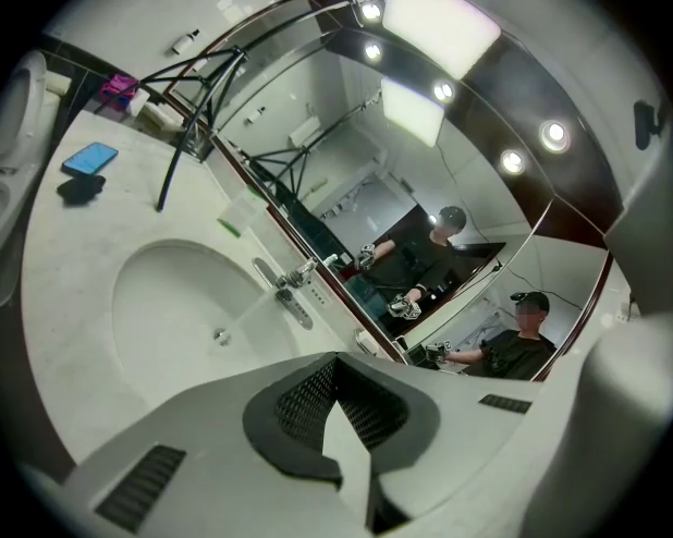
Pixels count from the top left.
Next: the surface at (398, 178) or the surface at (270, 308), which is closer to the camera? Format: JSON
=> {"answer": "surface at (270, 308)"}
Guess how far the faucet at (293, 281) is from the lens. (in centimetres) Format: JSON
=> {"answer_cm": 44}
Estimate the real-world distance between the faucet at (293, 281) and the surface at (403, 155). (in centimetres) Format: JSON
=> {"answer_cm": 199}
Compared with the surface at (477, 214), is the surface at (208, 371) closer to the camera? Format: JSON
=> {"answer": true}
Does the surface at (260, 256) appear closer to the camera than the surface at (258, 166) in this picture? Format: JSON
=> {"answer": true}
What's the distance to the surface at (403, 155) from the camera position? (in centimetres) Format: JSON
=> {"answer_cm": 159}
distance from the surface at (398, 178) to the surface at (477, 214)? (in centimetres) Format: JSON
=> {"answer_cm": 121}
